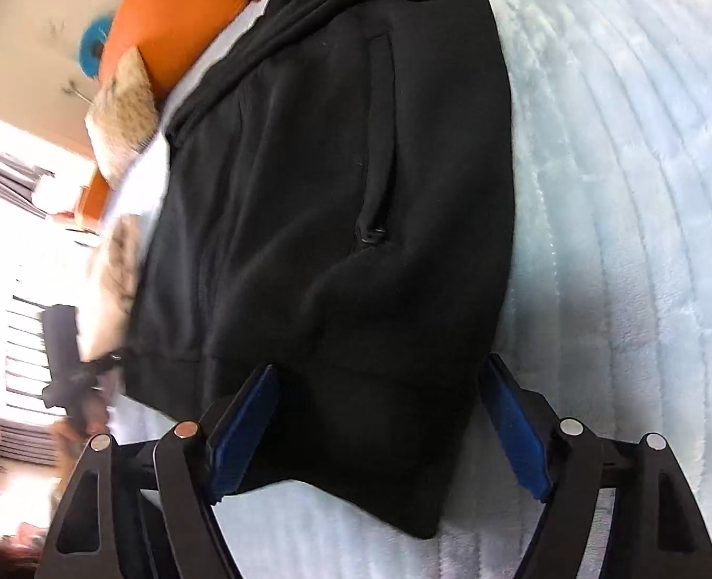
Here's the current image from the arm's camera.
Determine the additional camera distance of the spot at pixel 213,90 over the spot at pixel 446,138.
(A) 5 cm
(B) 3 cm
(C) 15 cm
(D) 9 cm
(C) 15 cm

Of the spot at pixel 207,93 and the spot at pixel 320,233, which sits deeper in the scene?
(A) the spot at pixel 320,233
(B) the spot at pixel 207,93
(B) the spot at pixel 207,93

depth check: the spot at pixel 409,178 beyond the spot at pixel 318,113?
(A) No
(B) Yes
(A) No

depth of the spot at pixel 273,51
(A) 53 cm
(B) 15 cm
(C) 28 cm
(C) 28 cm

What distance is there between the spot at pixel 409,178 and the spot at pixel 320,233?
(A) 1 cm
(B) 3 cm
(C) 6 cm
(C) 6 cm

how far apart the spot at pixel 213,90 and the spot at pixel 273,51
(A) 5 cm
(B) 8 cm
(B) 8 cm

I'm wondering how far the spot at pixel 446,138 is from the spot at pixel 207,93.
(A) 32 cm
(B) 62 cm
(A) 32 cm

